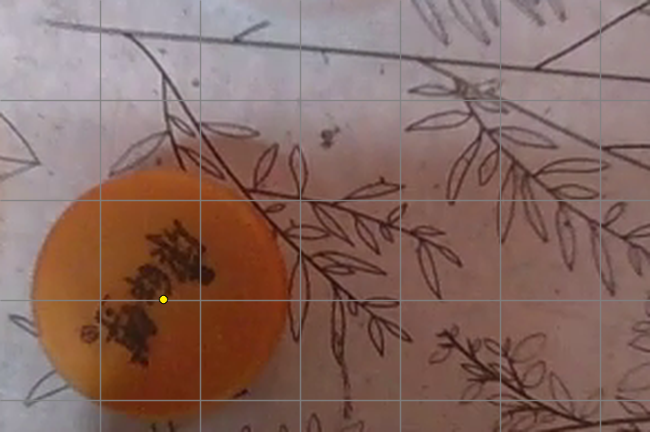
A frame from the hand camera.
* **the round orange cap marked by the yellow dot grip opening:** 3 cm.
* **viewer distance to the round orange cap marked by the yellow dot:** 10 cm.
